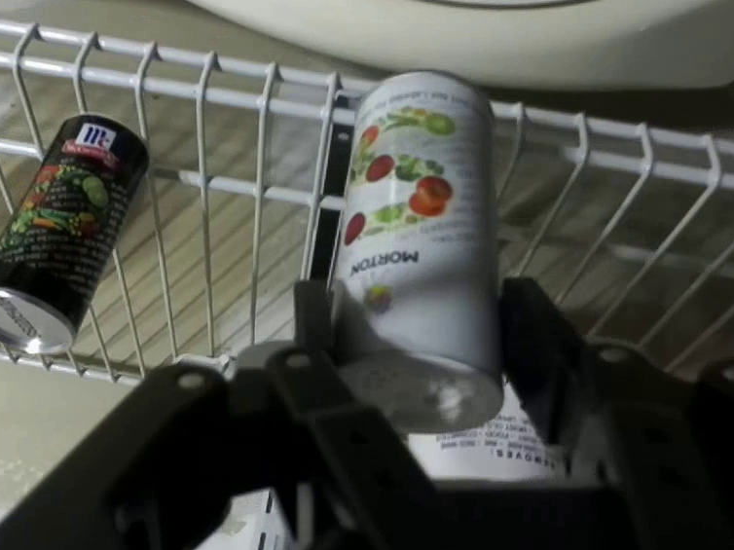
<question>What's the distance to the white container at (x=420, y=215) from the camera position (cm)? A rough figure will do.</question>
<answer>17 cm</answer>
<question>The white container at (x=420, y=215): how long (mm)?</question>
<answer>97 mm</answer>
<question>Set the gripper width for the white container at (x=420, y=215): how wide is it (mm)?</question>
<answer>39 mm</answer>
